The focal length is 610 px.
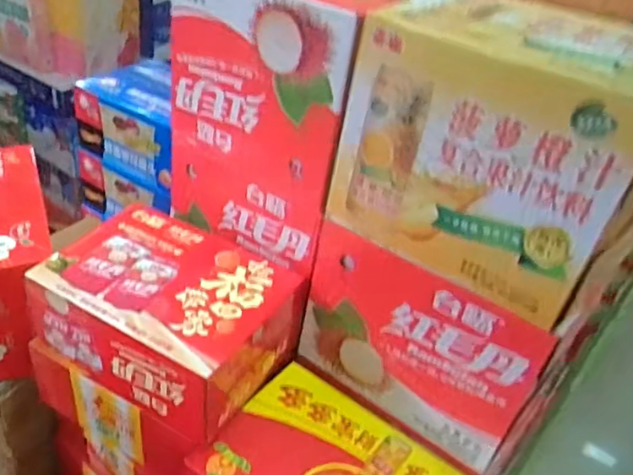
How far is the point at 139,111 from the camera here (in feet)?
3.467

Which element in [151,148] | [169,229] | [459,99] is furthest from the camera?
[151,148]

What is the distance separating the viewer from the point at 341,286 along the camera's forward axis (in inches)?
28.12

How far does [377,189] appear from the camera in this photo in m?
0.639

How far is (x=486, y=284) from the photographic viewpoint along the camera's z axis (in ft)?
1.966

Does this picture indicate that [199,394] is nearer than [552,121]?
No

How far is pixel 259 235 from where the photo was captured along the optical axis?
2.576 feet

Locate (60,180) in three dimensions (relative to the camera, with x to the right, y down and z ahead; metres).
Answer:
(-1.093, -0.248, 2.486)

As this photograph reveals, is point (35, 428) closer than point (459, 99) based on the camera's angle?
No

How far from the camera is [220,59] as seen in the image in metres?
0.707

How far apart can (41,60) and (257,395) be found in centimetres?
195.2

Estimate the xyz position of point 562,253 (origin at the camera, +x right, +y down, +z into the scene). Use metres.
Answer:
(0.196, 0.015, 0.542)

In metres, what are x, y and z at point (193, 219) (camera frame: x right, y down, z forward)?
(-0.177, -0.026, 0.857)

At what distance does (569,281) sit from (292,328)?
33.1cm

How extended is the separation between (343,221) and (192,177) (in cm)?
25.1

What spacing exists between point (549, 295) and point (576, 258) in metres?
0.044

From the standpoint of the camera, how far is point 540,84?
0.501 meters

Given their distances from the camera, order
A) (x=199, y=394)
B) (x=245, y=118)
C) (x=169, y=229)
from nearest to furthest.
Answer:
(x=199, y=394) → (x=245, y=118) → (x=169, y=229)

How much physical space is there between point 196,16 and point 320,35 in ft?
0.586

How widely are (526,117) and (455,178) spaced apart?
85 millimetres

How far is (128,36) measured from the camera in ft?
7.520

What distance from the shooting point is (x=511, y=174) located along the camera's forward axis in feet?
1.788
